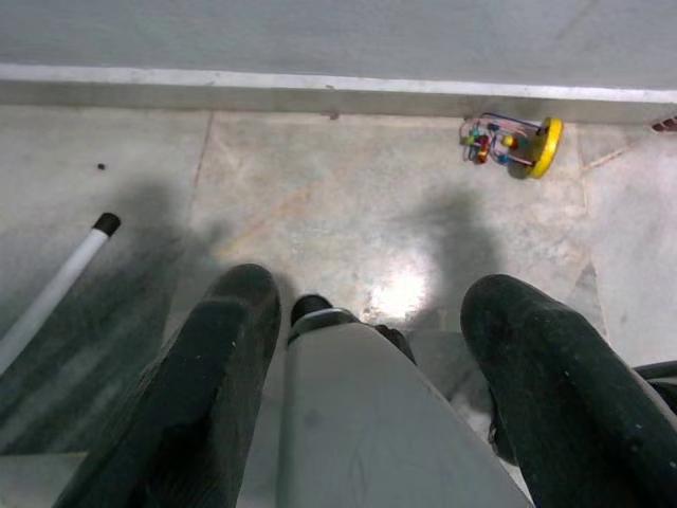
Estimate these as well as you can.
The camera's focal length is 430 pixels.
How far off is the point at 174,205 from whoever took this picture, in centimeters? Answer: 64.4 centimetres, roughly.
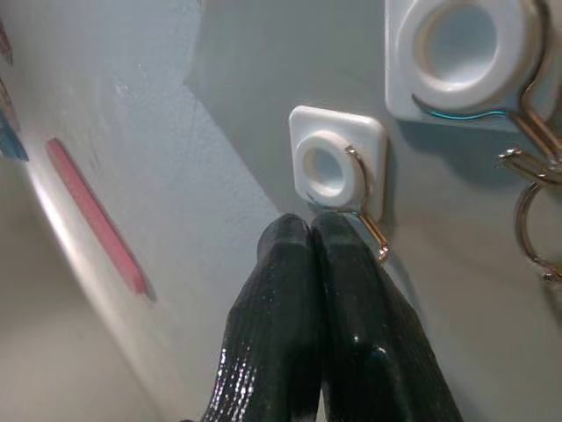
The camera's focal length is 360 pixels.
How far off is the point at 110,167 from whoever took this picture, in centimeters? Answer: 38.7 centimetres, roughly.
